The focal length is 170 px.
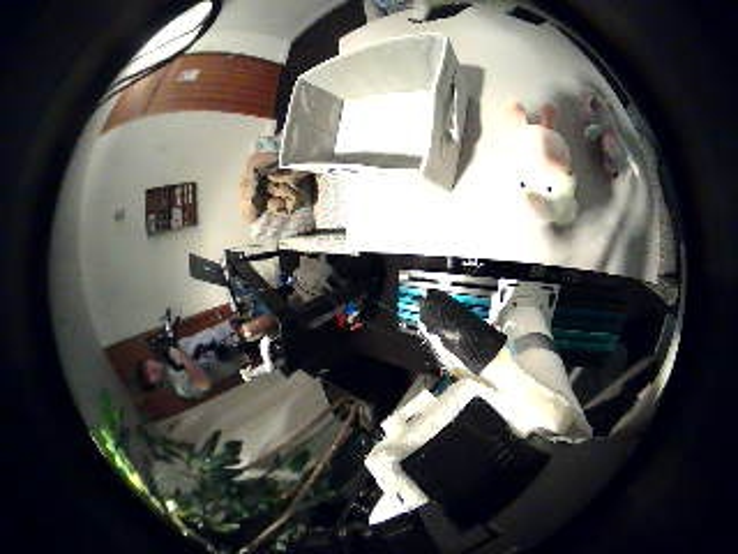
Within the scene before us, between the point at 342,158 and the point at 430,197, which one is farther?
the point at 342,158

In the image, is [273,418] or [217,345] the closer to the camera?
[217,345]

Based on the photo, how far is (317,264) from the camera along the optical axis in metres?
1.192

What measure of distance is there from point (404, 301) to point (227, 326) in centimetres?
127.6

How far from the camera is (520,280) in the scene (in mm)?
266

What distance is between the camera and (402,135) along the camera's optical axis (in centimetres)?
29.7

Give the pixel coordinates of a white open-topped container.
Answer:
(381, 111)

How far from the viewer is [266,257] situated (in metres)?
1.281

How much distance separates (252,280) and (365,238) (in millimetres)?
790

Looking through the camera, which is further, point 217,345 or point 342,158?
point 217,345

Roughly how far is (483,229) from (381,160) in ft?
0.828

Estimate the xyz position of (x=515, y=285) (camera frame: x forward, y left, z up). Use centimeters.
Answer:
(27.9, -30.2, -2.5)

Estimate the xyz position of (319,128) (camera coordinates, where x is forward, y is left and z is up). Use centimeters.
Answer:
(34.1, 11.1, 35.6)

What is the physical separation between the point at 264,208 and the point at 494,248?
1.004 meters

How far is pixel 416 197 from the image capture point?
32.6 centimetres

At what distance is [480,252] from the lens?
27.7 cm

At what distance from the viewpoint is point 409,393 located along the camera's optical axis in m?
1.016

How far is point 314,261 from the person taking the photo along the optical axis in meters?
1.208
